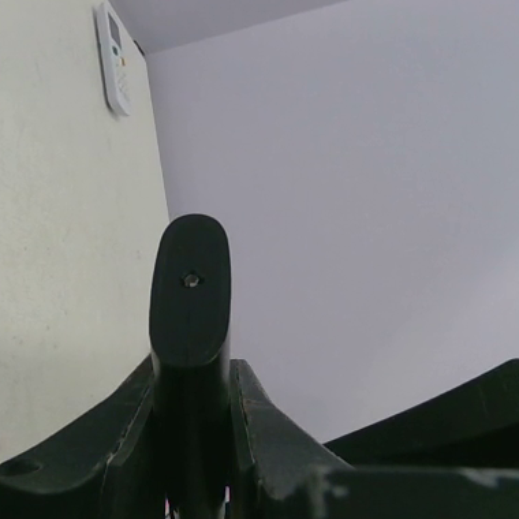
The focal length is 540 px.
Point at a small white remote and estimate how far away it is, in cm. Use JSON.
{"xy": [105, 22], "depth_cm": 67.7}
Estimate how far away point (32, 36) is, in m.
0.493
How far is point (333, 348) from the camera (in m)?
0.838
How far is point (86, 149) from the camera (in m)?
0.578
